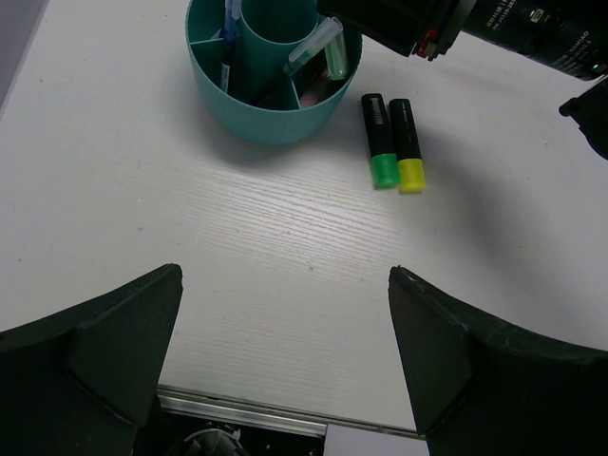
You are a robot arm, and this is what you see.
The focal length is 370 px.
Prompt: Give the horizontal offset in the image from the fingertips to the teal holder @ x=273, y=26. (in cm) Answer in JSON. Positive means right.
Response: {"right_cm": -1.7}

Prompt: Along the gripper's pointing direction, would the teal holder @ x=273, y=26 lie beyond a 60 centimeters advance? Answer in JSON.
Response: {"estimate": false}

